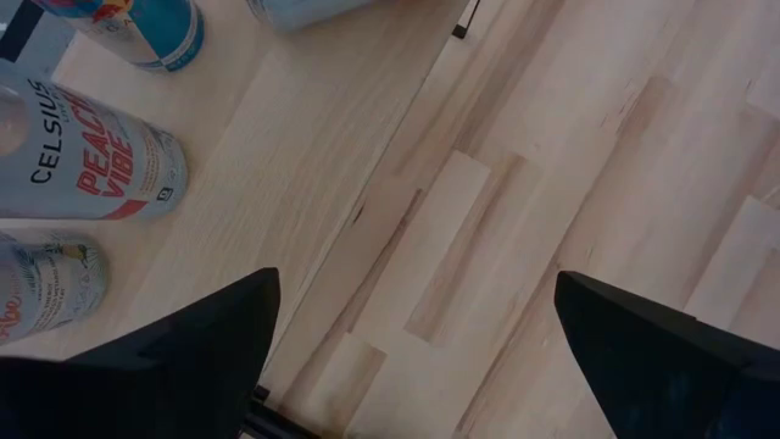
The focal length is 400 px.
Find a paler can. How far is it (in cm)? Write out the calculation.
Position in the image: (53, 262)
Edges: (53, 232), (53, 327)
Size in the image = 327 - 232 = 95 px
True size ≈ 4.9 cm
Depth = focal length · true size / size in the image = 400 · 4.9 / 95 = 20.6 cm
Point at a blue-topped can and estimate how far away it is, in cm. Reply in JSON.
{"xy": [148, 29], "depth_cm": 19.2}
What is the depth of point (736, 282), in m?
0.386
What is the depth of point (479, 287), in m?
0.382
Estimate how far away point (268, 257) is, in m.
0.233
